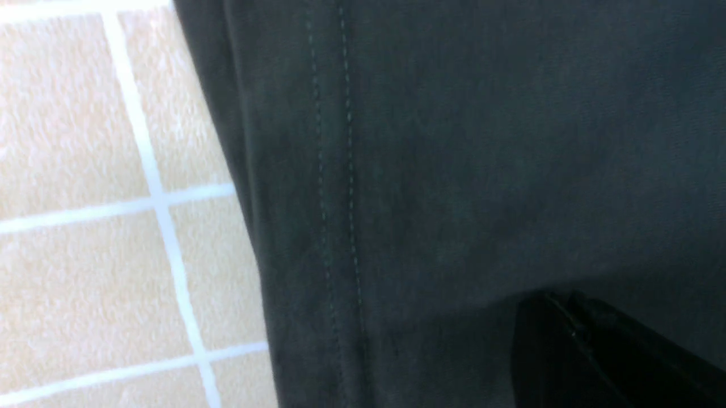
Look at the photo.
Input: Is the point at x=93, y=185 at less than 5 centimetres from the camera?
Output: nope
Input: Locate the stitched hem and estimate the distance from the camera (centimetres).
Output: x=334, y=199, 10.8 centimetres
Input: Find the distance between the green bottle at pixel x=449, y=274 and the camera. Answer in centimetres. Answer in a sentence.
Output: I can't find the green bottle in this picture.
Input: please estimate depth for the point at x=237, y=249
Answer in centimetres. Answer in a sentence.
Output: The distance between the lens and the point at x=237, y=249 is 11.3 centimetres.
